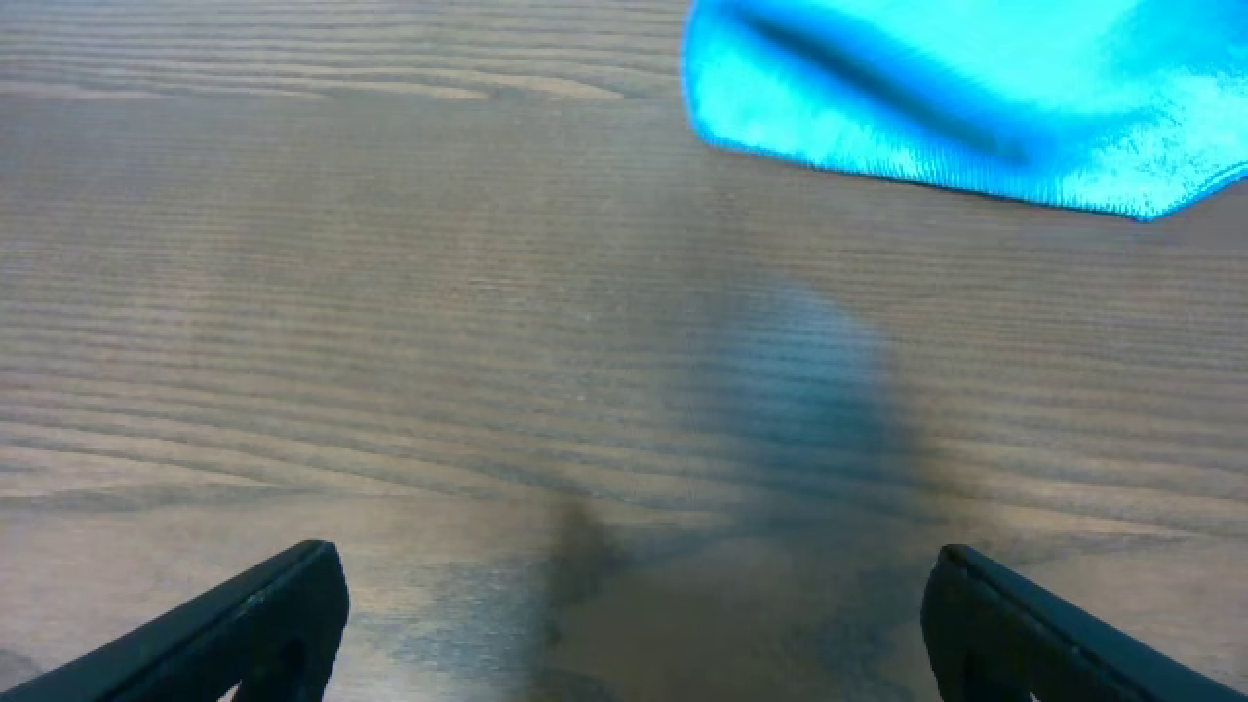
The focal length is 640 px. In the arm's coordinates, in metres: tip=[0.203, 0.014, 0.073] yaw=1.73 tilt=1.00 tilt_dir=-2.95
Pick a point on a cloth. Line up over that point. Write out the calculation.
Cloth: pixel (1063, 104)
Going straight down, the gripper lands at: (639, 643)
Offset right in the picture ≈ 0.164 m
Offset up in the picture ≈ 0.186 m
Picture right, in the arm's axes = (cos(yaw), sin(yaw)) = (cos(1.73), sin(1.73)) = (-0.159, 0.987)
Picture up, in the arm's axes = (-sin(yaw), cos(yaw)) = (-0.987, -0.159)
Move = offset right * picture right + offset up * picture up = 0.164 * (-0.159, 0.987) + 0.186 * (-0.987, -0.159) = (-0.210, 0.132) m
New position = tip + move = (0.203, 0.014) + (-0.210, 0.132) = (-0.007, 0.146) m
Distance to move = sqrt((-0.210)^2 + 0.132^2) = 0.248 m
Lined up to begin with (within 0.02 m)? 0.248 >= 0.02, so no
